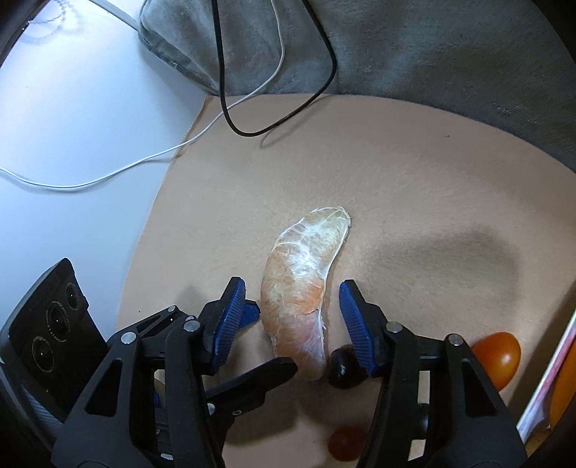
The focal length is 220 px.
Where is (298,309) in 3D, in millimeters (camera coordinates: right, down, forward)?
(5, 44, 113)

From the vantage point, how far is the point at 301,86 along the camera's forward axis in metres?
0.188

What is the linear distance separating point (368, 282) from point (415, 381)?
7.3 centimetres

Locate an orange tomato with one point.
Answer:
(498, 360)

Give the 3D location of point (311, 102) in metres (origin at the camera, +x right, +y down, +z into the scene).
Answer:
(0.020, -0.112, 0.178)

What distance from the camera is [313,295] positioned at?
0.115m

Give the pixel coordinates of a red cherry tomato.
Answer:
(345, 445)

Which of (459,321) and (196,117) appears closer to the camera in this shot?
(459,321)

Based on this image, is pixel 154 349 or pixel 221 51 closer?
pixel 154 349

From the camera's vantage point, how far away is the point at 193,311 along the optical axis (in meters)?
0.178

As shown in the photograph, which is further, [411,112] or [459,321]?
[411,112]

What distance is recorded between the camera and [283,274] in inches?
4.71

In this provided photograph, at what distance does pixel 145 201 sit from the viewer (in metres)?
0.281

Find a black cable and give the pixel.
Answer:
[273,126]

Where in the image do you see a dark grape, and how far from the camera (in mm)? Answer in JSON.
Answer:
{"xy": [343, 367], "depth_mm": 92}

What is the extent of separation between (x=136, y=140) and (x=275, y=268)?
0.894ft

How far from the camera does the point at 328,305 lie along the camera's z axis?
0.403ft

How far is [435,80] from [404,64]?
23mm

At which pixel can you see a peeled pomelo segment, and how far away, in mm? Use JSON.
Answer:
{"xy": [302, 288], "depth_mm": 115}

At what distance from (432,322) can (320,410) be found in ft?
0.277

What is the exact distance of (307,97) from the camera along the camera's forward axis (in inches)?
7.50

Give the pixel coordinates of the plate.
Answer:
(547,388)

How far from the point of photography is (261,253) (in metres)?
0.159
